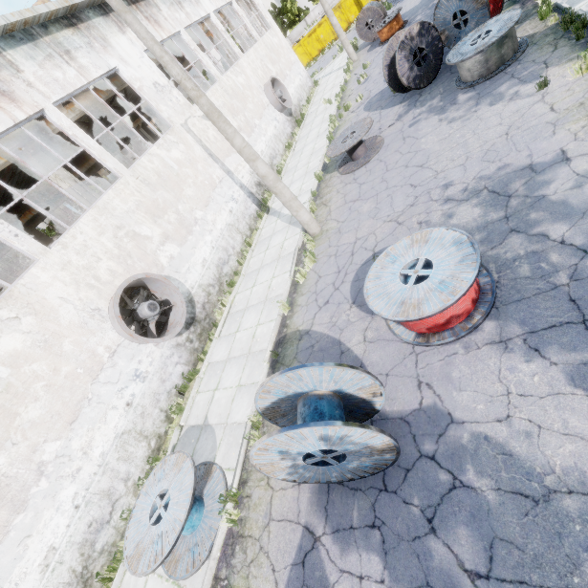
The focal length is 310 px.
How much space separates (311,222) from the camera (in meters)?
10.4

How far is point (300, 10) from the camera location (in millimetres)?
48197

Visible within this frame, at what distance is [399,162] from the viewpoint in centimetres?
987

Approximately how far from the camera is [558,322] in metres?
4.34

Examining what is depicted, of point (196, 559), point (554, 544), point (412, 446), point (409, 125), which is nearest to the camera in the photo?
point (554, 544)

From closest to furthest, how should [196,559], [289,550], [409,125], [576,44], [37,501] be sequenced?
[289,550] < [196,559] < [37,501] < [576,44] < [409,125]

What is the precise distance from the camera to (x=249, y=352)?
9.08 metres

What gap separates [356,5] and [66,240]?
4059cm

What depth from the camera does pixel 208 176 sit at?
13.8 meters

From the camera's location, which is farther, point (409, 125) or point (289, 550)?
point (409, 125)

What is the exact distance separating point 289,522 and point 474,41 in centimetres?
1382

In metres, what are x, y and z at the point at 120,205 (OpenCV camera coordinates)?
(-5.77, -2.97, 10.25)

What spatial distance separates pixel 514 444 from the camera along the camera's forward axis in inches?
153

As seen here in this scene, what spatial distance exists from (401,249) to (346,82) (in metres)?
19.7

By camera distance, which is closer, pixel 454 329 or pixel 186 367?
pixel 454 329

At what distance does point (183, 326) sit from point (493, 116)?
11.2 meters

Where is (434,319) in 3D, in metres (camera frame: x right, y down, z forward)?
(2.39, 0.44, 5.18)

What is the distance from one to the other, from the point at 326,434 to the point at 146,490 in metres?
5.48

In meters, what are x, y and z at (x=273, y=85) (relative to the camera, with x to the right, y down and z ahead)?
(-1.36, -14.30, 20.84)

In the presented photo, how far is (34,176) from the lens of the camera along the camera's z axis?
74.1ft

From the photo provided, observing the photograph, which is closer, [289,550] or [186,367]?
[289,550]

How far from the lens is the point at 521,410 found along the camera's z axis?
13.3ft

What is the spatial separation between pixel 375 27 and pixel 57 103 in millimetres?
22260
